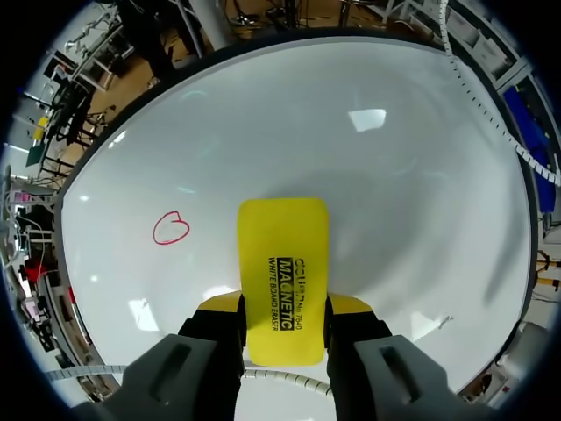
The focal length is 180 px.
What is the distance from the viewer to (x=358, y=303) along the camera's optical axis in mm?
81

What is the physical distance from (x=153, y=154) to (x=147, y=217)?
0.198 feet

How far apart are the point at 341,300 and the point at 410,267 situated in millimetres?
71

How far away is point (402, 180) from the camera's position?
11.8 centimetres

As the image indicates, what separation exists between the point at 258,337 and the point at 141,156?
0.633 ft

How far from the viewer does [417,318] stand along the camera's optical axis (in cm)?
10.9

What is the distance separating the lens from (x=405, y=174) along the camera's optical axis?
4.67 inches

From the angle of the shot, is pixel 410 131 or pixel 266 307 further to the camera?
pixel 410 131

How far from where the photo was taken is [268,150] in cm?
12.9

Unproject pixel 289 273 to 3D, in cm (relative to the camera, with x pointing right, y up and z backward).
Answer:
(0.2, -2.9, -8.8)

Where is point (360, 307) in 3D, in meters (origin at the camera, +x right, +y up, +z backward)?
(0.037, -0.046, -0.077)

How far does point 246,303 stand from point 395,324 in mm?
120

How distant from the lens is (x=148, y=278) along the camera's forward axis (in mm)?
132

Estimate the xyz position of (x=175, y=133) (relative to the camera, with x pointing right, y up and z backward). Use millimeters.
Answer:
(-102, 75, -138)

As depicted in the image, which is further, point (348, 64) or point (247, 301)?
point (348, 64)

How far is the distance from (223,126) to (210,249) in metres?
0.098

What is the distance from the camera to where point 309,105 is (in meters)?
0.128

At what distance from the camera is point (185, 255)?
0.129 metres

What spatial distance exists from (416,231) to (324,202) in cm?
7.7

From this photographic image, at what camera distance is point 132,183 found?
5.52 inches

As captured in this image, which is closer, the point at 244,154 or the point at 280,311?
the point at 280,311
